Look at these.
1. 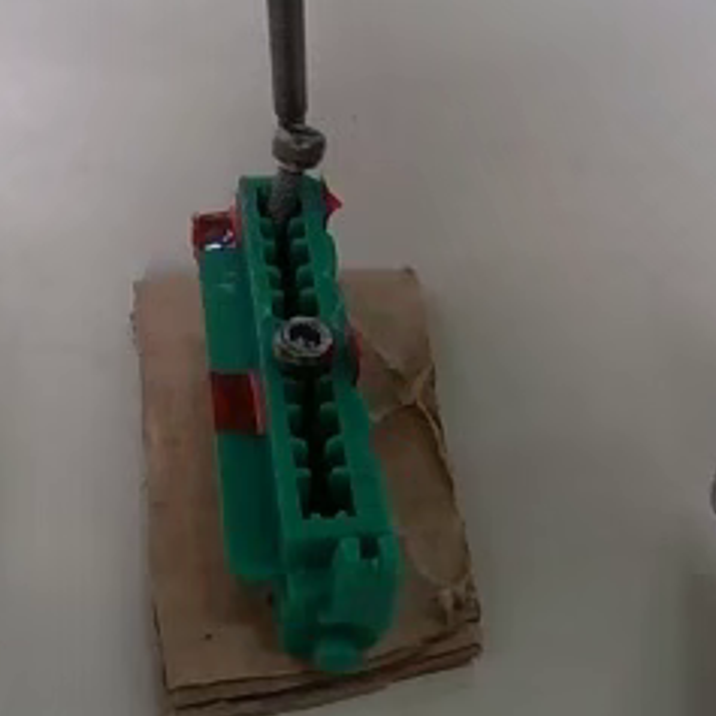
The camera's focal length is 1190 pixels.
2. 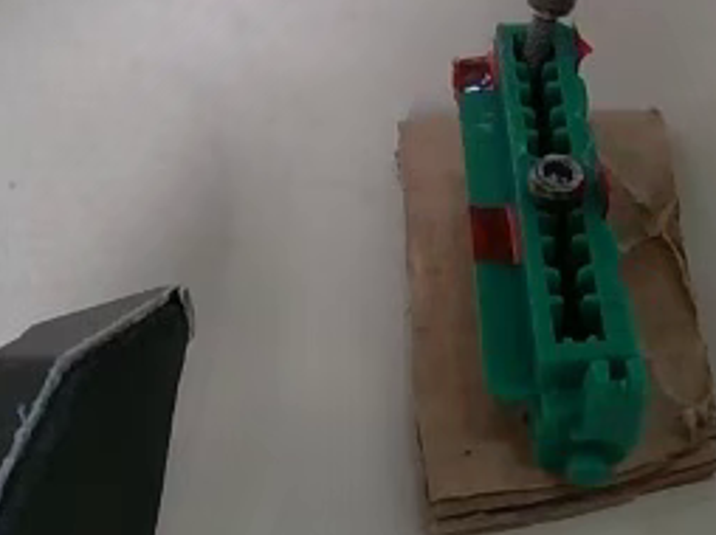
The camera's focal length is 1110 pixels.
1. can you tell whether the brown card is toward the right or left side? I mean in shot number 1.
left
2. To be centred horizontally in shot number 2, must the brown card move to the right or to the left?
left
